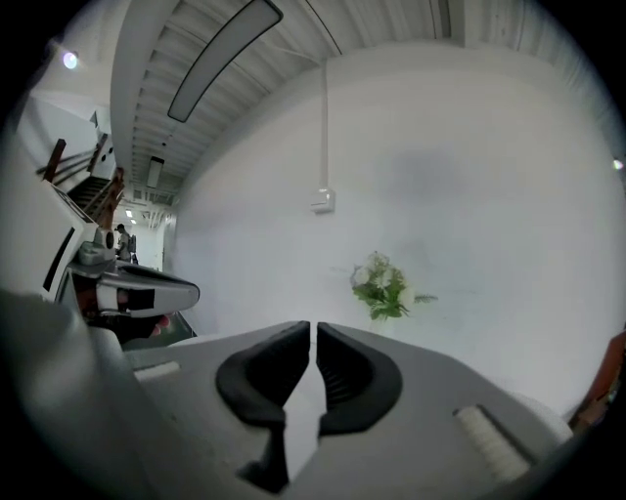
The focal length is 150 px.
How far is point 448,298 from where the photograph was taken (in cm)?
34.6

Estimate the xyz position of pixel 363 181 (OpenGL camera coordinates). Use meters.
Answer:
(0.179, 0.256, -0.504)

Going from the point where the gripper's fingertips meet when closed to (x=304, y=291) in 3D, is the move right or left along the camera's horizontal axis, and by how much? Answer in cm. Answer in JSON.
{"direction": "left", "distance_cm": 3.7}

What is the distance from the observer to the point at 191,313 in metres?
1.439

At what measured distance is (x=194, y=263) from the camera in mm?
1362

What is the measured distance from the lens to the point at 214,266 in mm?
1063

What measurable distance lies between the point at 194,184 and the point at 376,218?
241.6 centimetres

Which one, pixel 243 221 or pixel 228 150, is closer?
pixel 243 221

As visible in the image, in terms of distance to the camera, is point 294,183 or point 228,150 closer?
point 294,183

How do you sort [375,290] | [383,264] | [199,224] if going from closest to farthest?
[383,264], [375,290], [199,224]

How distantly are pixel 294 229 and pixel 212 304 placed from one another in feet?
3.470

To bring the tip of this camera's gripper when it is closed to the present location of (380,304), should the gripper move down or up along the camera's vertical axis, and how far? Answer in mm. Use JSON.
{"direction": "down", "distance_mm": 69}

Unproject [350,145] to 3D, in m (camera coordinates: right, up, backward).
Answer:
(0.149, 0.441, -0.533)

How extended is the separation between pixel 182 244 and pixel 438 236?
105.00 inches

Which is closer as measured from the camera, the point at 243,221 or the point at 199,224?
the point at 243,221

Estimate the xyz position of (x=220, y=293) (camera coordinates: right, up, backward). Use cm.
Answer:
(-72.6, -33.6, -99.4)

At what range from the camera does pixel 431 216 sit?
386 mm

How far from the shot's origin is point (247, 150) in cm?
93.7

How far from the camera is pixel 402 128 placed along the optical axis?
425 millimetres

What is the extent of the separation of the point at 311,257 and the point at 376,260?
0.307 meters

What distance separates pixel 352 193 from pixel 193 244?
1.783 metres

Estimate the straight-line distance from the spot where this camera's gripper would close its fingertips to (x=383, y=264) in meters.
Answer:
0.280

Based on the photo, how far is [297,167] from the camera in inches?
26.35

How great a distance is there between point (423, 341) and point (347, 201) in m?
0.554

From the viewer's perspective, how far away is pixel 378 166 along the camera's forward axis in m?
0.476

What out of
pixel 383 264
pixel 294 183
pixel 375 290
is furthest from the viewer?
pixel 294 183

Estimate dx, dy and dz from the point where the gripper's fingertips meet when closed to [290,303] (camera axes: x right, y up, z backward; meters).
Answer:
(-0.107, -0.190, -0.535)
